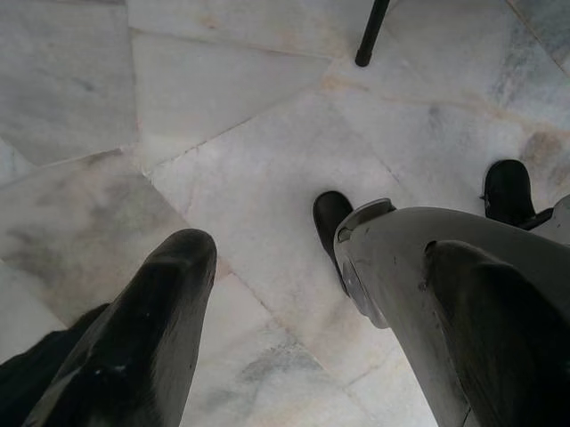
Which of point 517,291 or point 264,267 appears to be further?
point 264,267

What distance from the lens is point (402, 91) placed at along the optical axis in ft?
2.005

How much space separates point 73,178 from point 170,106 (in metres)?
0.217

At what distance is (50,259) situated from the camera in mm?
658

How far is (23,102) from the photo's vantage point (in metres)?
0.626

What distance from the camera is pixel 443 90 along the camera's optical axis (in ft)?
2.004

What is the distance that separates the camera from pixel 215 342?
2.168 ft

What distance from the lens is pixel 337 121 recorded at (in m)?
0.617

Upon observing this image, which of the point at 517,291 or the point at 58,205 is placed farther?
the point at 58,205

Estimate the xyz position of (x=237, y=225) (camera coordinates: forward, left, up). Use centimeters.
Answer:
(63.8, 9.4, -1.8)

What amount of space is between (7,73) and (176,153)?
12.65 inches

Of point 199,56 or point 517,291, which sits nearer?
point 517,291

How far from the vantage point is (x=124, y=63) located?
2.009 ft

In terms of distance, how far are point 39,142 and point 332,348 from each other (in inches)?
25.00

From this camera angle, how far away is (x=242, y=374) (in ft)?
2.189

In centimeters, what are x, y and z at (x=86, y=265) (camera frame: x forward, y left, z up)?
(65.7, 37.1, -9.1)

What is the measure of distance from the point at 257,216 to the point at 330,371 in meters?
0.311

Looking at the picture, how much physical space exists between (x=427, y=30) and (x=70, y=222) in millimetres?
701

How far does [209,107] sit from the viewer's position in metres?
0.618

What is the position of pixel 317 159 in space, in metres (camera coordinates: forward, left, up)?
(0.625, -0.046, 0.096)

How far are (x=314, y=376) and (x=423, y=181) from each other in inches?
15.79
